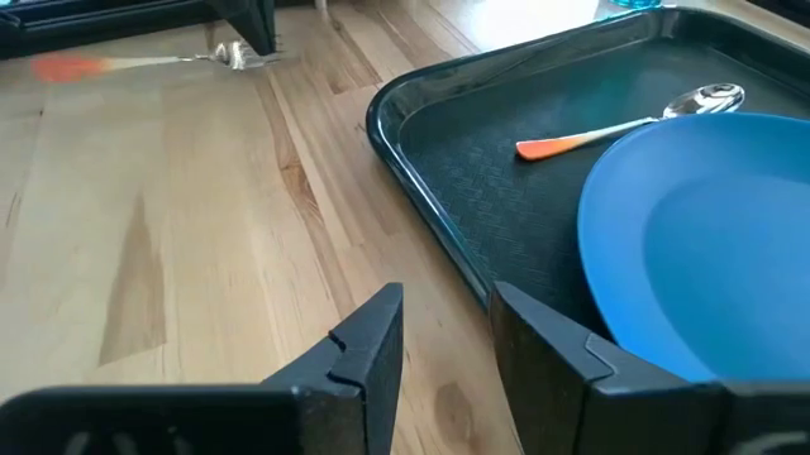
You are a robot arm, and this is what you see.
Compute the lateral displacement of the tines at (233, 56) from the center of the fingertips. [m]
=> 0.183 meters left
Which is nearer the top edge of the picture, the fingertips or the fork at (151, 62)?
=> The fork at (151, 62)
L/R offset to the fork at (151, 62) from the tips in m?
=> 0.261 meters left
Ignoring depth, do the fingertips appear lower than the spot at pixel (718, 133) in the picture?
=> Yes
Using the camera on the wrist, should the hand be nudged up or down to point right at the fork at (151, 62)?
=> Up
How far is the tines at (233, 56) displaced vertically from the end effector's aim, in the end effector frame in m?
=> 0.073 meters up
